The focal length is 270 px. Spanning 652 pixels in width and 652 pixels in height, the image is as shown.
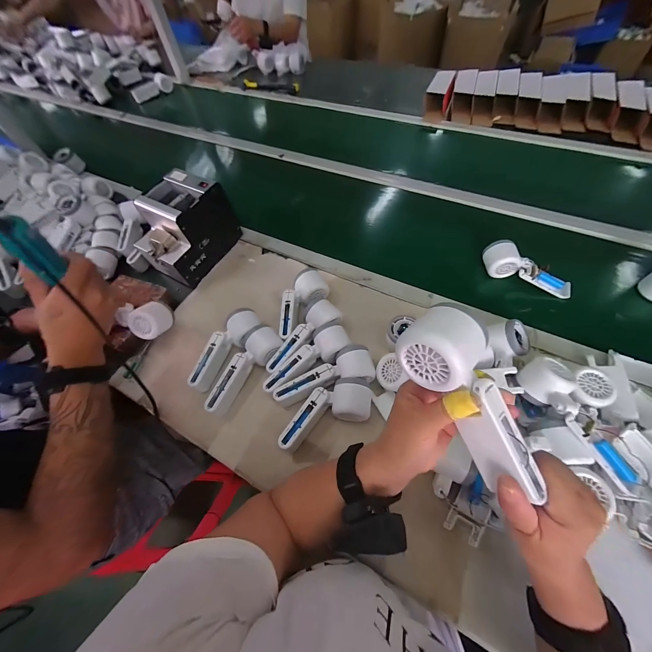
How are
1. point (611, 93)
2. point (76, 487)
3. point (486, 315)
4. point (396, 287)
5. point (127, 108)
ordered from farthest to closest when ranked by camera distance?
point (127, 108)
point (611, 93)
point (396, 287)
point (486, 315)
point (76, 487)

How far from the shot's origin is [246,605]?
19.9 centimetres

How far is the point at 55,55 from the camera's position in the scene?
3.477 feet

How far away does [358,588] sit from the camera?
0.24m

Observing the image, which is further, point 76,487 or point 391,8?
point 391,8

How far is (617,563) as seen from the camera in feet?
1.08

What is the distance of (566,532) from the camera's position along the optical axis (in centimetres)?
20.7

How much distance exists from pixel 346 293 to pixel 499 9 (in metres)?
2.35

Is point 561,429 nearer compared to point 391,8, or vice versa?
point 561,429

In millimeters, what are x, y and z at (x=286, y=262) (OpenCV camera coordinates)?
(-87, -140, 605)

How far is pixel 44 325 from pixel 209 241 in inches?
12.16

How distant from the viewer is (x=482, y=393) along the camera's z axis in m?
0.21

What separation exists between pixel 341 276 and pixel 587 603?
51.5 centimetres

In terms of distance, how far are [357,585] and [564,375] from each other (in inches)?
14.14

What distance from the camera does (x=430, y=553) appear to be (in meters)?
0.34

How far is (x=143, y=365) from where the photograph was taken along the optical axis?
1.663 feet

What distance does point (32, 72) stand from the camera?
110.7 centimetres

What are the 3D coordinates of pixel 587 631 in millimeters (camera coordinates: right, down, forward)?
(207, 242, 217)

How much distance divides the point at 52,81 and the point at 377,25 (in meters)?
1.96

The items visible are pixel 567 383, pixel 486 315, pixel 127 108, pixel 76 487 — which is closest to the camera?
pixel 76 487

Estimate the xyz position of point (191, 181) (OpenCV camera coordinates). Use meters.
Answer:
(-0.271, -0.291, 0.553)

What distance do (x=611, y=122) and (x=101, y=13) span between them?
91.25 inches

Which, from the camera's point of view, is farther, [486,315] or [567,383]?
[486,315]
